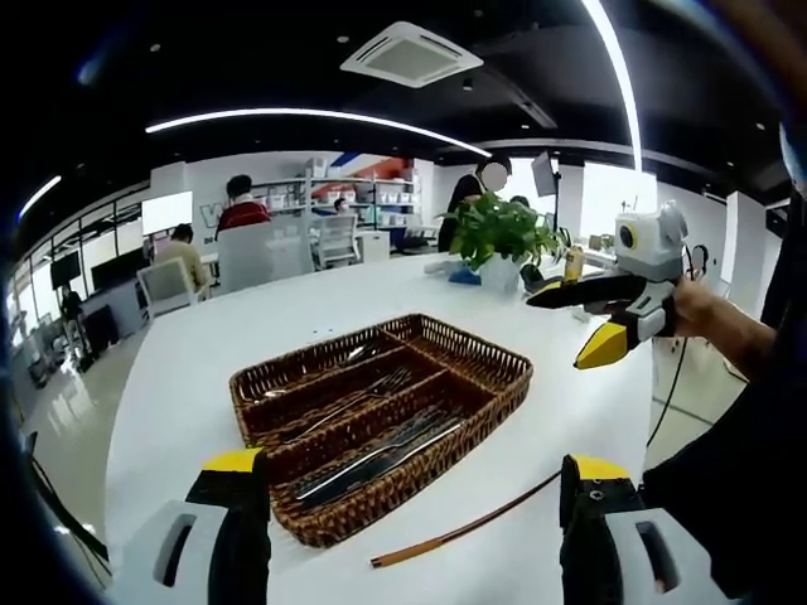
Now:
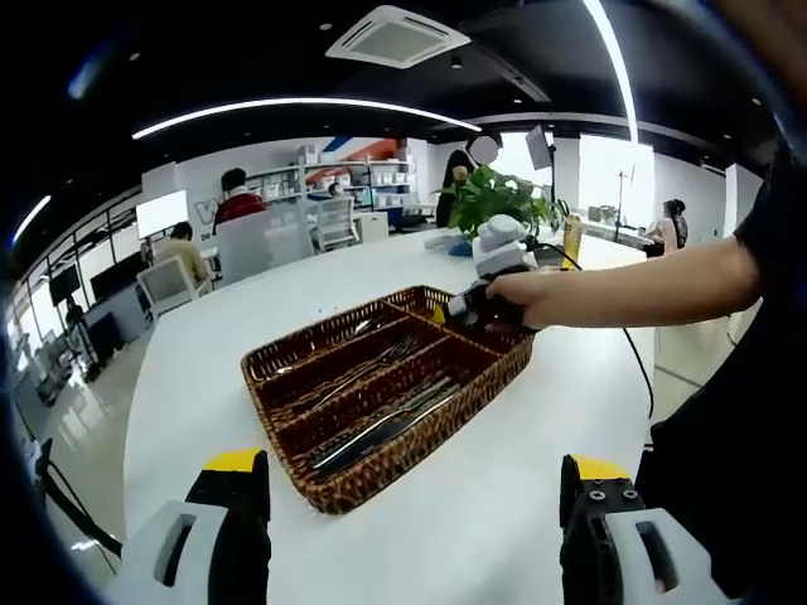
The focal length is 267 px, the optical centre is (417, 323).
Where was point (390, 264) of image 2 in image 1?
[389, 287]
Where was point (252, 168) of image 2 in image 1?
[259, 176]
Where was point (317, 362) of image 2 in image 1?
[306, 389]
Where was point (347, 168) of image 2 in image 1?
[353, 184]
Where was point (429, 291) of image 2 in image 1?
[426, 320]
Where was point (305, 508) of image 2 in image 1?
[286, 539]
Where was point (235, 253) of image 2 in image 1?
[234, 262]
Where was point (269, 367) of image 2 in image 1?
[258, 388]
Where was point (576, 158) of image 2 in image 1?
[580, 186]
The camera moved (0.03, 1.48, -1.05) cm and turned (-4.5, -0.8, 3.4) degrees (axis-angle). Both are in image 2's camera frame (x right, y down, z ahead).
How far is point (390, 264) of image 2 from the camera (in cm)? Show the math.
Match in image 1: (389, 287)
Lens distortion: small
Corrected for the turn = (389, 287) rotated by (4.5, 0.8, -3.4) degrees = (390, 267)
Shift in y = 267 − 264 = 3 px, too small to triangulate
Estimated depth ≈ 84.9 cm
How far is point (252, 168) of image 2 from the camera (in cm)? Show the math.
Match in image 1: (259, 176)
Lens distortion: too large to triangulate
Estimated depth ≈ 319.4 cm
